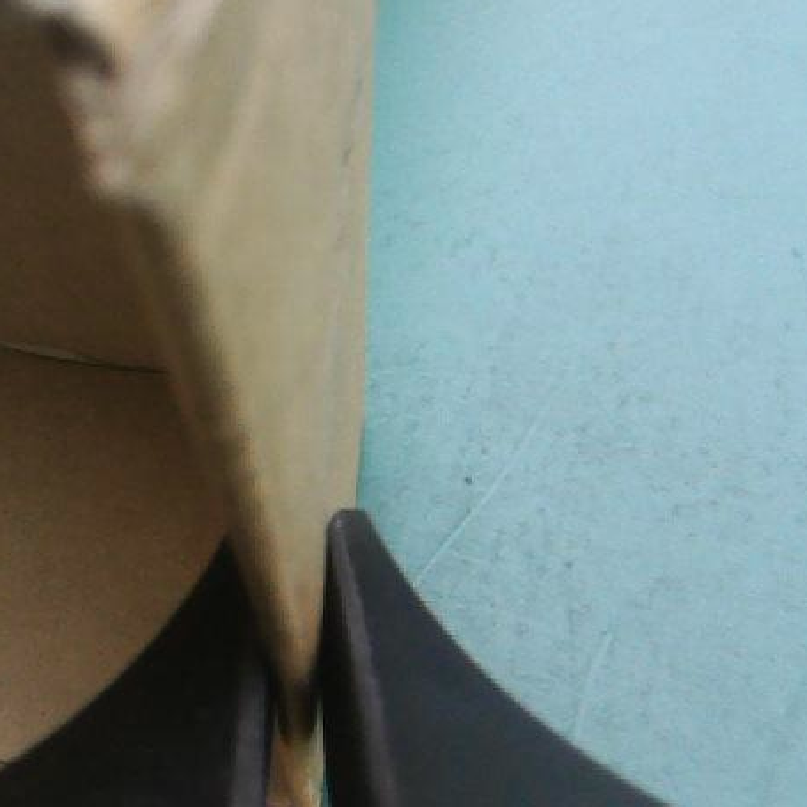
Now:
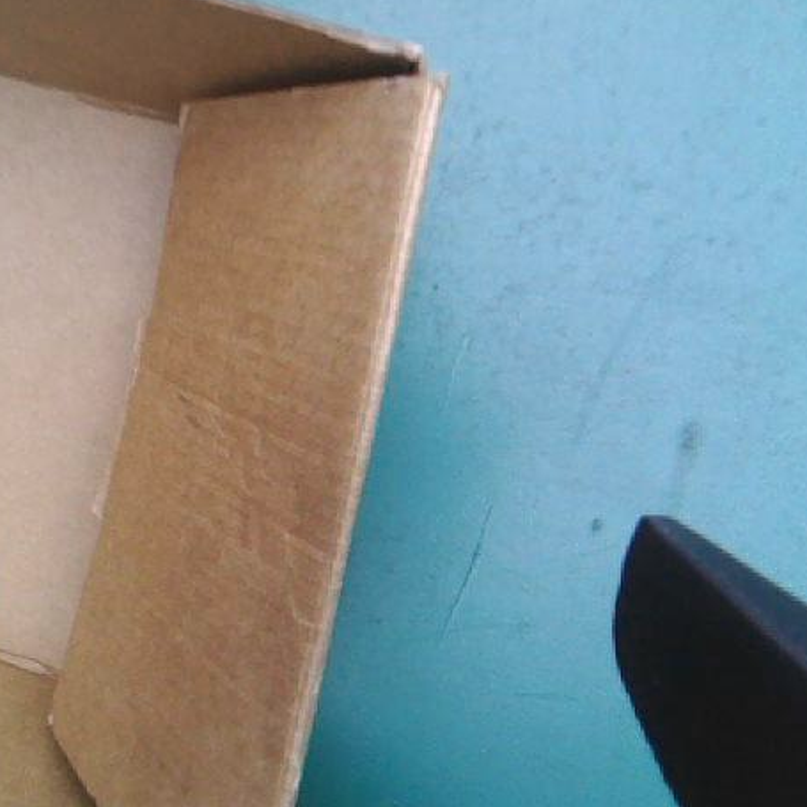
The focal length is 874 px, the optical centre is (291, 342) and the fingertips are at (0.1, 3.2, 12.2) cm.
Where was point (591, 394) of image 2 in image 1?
[777, 744]
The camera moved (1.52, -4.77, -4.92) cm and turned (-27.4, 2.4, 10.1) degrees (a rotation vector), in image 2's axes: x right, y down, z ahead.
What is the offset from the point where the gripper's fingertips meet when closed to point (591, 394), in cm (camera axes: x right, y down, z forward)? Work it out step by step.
Match in image 1: (777, 744)
Lens distortion: small
Without the rotation = (777, 744) rotated by (27.4, -2.4, -10.1) degrees = (720, 221)
Parallax in y = 221 - 394 = -173 px
Pixels from centre = 221 - 342 = -121 px
Depth = (focal length * move down - pixels from centre * move ahead) / parallax = (874 * (-4.77) - (-121) * (-4.92)) / (-173) = (-4168.98 - 595.32) / (-173) = -4764.3 / (-173) = 27.5 cm
Right of the camera = (x - centre x) * depth / focal length = (591 - 291) * 27.5 / 874 = 9.4 cm
Down from the camera = (y - centre y) * depth / focal length = (394 - 342) * 27.5 / 874 = 1.6 cm
Offset = (right, down, depth) - fingertips = (9.4, 1.6, 27.5) - (0.1, 3.2, 12.2) = (9.3, -1.6, 15.3) cm
If I closed now, would that point be between the fingertips? no
